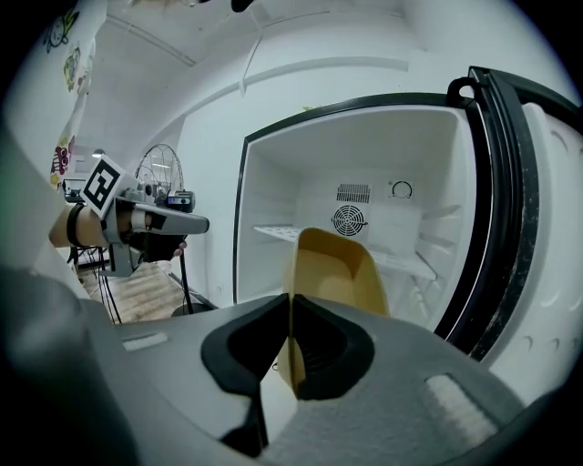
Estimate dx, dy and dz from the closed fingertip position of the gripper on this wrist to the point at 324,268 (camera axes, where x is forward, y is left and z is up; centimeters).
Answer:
(5.9, -4.9, 0.2)

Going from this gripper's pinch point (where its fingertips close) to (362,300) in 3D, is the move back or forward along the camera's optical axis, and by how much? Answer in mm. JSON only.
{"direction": "forward", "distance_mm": 44}

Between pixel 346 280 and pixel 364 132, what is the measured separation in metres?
0.216

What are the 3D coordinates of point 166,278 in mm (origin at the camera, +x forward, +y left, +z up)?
(1403, 1666, -689)

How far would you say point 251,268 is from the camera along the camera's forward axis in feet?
1.138

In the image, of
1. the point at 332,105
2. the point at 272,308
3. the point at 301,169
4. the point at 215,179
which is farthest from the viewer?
the point at 215,179

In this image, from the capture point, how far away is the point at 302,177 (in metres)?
0.423

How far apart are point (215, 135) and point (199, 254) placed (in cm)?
107.2

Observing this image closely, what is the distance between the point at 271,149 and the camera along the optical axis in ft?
0.933

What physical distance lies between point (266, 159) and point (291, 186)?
0.365ft

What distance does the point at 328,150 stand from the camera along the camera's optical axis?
0.254m

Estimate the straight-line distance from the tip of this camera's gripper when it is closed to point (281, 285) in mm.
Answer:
361

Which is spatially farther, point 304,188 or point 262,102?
point 262,102

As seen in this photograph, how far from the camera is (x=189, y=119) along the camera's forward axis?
1.130 metres

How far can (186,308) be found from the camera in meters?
1.004

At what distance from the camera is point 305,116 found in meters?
0.181

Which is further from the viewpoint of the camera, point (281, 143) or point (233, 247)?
point (233, 247)

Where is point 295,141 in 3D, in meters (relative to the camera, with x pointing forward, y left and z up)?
(0.237, -0.008, 0.163)

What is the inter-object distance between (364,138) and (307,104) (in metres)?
0.746

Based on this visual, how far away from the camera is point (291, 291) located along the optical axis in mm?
112

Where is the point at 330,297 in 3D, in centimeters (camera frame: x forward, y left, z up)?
(15.1, -4.7, -8.3)

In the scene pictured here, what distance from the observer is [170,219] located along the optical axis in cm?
13.4

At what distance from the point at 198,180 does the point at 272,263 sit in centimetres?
115.5

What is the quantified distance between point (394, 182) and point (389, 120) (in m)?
0.190

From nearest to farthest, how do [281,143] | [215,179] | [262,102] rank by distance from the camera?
[281,143] < [262,102] < [215,179]

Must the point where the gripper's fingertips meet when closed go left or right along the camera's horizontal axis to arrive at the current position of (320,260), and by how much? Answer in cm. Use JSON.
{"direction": "right", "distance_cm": 4.3}

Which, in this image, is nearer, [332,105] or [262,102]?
[332,105]
